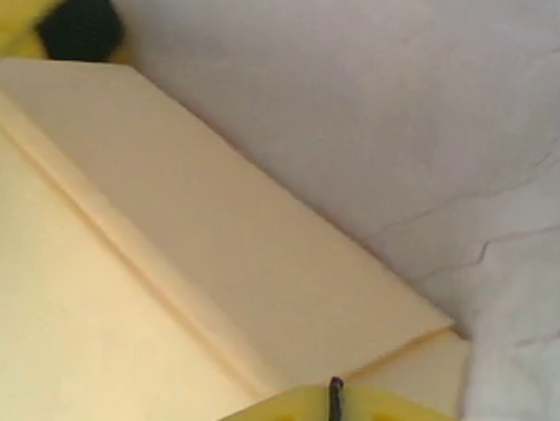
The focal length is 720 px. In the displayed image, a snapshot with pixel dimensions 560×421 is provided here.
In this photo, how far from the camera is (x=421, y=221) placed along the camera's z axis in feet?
0.419

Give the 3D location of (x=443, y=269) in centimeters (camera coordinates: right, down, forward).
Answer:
(2.9, 1.0, 12.6)

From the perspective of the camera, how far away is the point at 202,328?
10.9cm

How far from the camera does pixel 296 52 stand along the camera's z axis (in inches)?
5.57

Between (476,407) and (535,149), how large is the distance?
47 millimetres

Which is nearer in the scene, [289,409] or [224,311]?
[289,409]

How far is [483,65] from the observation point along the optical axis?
0.375 feet

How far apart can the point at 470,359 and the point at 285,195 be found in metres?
0.047

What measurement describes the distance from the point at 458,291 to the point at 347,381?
31 mm

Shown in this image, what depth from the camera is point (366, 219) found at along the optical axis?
0.448 feet

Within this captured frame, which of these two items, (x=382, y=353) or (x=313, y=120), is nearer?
(x=382, y=353)

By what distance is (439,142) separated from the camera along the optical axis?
123 millimetres

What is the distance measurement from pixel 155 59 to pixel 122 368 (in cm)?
8.0

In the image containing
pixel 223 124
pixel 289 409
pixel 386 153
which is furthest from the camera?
pixel 223 124

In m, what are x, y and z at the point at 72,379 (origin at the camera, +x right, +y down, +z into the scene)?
(-0.037, 0.030, 0.134)

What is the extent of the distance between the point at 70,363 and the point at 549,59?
97mm

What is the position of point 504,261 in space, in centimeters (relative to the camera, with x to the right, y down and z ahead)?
(3.7, 0.8, 11.8)

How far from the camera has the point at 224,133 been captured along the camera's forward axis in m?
0.160

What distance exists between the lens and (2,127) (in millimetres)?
134

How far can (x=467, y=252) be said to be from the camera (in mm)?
123

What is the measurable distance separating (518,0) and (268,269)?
0.059m

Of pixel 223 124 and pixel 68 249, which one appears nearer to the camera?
pixel 68 249

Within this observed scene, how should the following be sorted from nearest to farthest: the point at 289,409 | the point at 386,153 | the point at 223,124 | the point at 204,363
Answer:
the point at 289,409
the point at 204,363
the point at 386,153
the point at 223,124
